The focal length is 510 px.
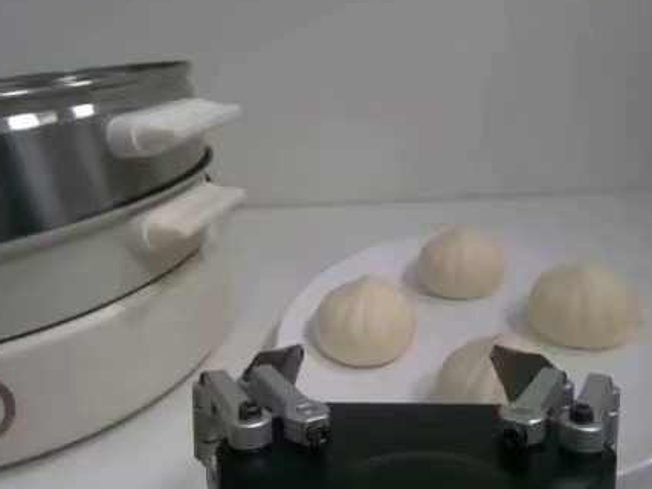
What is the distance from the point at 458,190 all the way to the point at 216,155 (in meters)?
0.337

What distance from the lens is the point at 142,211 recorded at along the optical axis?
0.318 m

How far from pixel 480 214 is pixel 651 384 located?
1.078ft

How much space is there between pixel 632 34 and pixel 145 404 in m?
0.612

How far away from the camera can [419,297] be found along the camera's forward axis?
44.4cm

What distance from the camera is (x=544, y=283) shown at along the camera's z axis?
0.363 m

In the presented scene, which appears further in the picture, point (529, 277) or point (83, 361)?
point (529, 277)

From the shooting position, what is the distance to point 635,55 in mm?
548

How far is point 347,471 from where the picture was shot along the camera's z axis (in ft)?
0.441

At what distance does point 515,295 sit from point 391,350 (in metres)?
0.142

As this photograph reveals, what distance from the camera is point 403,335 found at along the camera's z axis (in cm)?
35.8

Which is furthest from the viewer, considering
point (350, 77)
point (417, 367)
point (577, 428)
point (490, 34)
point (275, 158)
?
point (275, 158)

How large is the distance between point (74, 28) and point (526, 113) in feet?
1.941

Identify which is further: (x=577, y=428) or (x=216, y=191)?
(x=216, y=191)

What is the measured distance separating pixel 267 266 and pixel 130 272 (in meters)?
0.240

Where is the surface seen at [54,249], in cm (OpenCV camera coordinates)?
(-14.7, 0.3, 29.1)

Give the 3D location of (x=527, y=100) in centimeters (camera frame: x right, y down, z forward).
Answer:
(24.5, -17.6, 59.3)

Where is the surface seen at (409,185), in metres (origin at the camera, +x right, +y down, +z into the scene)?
(0.113, -0.079, 0.671)

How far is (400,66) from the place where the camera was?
2.002 feet

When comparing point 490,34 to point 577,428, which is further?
point 490,34

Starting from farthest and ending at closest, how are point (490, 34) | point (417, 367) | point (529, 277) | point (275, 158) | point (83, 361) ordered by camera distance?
point (275, 158)
point (490, 34)
point (529, 277)
point (417, 367)
point (83, 361)

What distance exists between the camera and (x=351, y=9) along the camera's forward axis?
1.964 feet

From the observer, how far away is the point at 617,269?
16.24 inches
